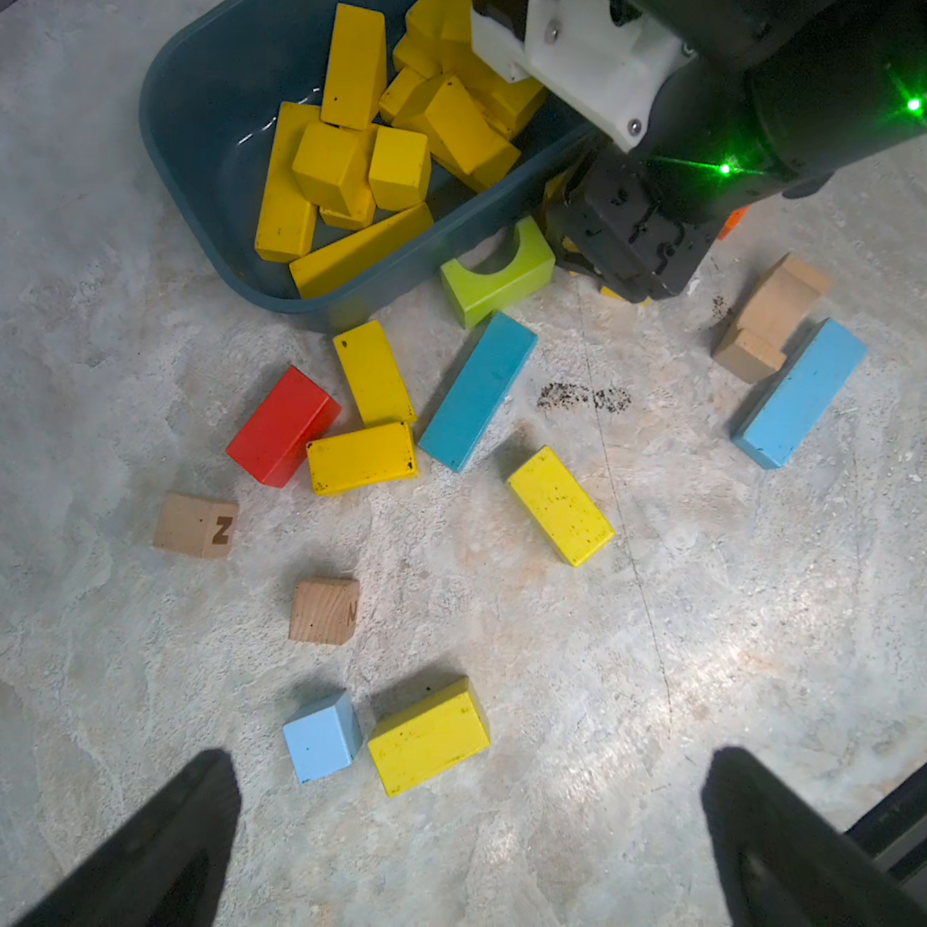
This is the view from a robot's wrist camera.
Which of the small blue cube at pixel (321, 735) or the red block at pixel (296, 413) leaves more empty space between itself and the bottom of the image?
the red block
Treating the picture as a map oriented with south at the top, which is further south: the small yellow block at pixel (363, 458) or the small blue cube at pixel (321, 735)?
the small yellow block
